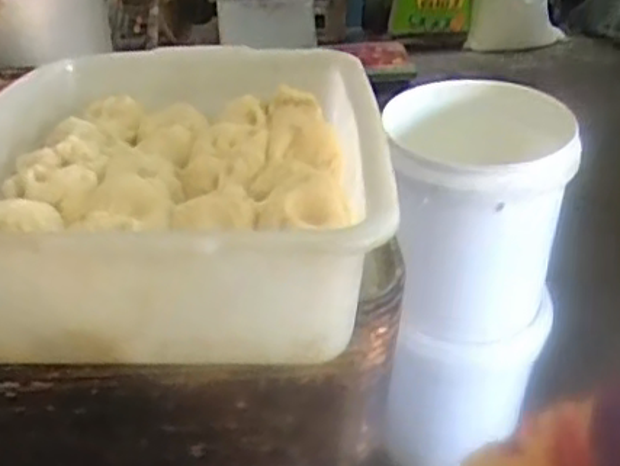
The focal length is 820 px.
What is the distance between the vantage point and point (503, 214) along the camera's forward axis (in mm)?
1257

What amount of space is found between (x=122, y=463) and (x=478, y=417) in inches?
44.97

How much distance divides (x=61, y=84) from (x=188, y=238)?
1.109ft

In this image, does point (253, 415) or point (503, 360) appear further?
point (503, 360)

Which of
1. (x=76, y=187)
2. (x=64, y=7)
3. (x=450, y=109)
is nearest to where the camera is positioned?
(x=76, y=187)

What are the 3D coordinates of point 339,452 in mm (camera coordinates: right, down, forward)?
(21, 163, 616)

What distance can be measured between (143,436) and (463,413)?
1128 mm

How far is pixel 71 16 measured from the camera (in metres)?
1.01

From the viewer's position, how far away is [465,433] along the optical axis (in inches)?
63.98

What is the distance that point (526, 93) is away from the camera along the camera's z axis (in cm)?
146.1

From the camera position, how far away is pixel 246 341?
43.5 centimetres

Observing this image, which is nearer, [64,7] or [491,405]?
[64,7]

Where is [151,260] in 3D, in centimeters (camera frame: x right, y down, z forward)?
(-7.6, 1.3, 39.1)

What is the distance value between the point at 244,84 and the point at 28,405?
307 millimetres

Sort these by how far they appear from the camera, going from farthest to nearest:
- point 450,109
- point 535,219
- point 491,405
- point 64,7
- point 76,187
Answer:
point 491,405 → point 450,109 → point 535,219 → point 64,7 → point 76,187

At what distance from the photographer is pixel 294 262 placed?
391 mm

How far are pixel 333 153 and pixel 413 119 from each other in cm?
88.6

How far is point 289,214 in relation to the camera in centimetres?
51.4

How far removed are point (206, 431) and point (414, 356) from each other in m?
0.96

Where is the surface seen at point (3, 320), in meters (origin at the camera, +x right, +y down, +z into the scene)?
(-0.158, 0.045, 0.420)

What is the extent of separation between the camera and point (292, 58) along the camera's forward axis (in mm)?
688

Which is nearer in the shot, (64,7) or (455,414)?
(64,7)

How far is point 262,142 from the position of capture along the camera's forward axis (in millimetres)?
591
